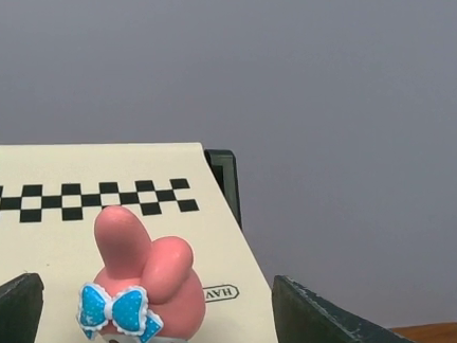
(1) Give the horizontal offset in the image from the fingertips to the pink-hooded figurine near [143, 303]. (in cm)
Solution: 0.3 centimetres left
(2) How far does the camera sit from the pink-hooded figurine near [143, 303] in cm?
Solution: 13.3 centimetres
